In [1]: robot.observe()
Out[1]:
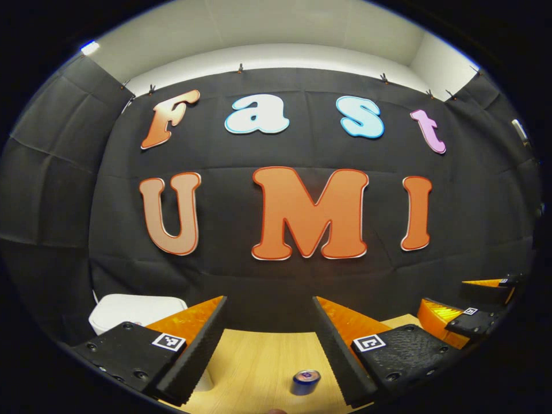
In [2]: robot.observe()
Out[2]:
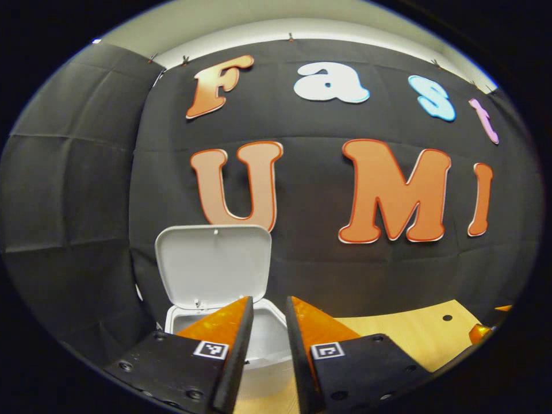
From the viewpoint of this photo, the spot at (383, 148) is 441 mm away.
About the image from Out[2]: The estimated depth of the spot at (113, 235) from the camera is 500 mm.
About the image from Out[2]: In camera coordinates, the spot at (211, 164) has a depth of 578 mm.
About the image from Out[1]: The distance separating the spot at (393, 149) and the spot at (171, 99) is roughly 1095 mm.
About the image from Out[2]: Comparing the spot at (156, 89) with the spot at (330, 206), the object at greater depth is the spot at (156, 89).
